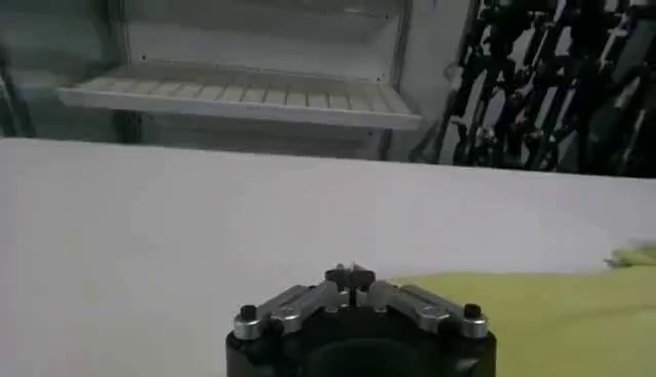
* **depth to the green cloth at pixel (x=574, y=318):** 26.1cm
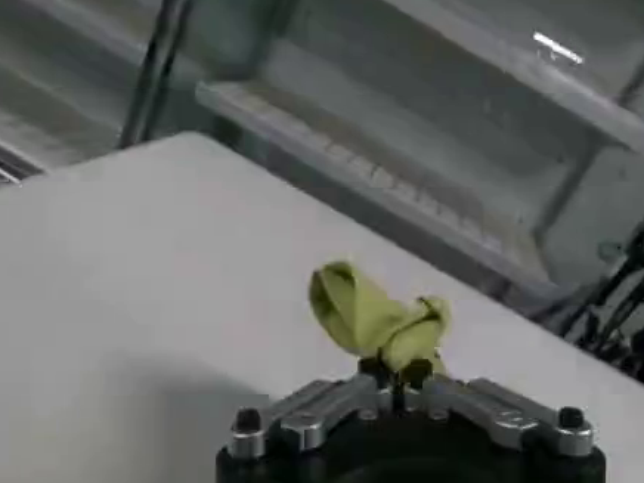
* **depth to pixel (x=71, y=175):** 42.8cm
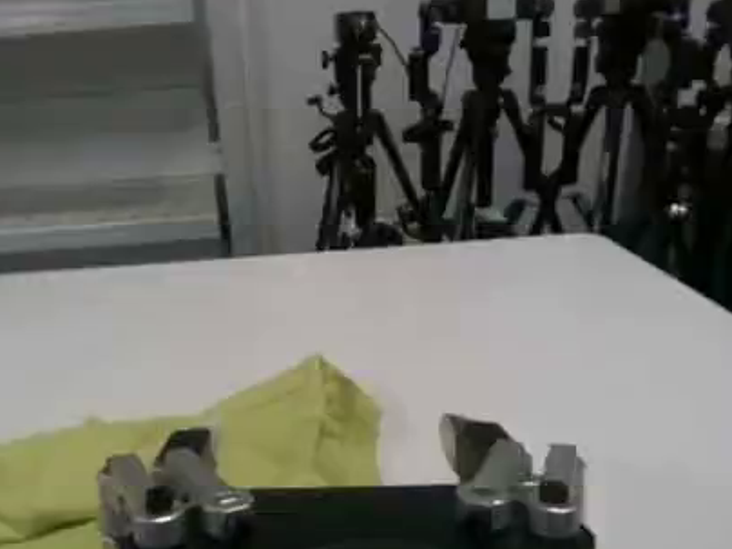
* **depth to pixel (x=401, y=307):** 52.4cm
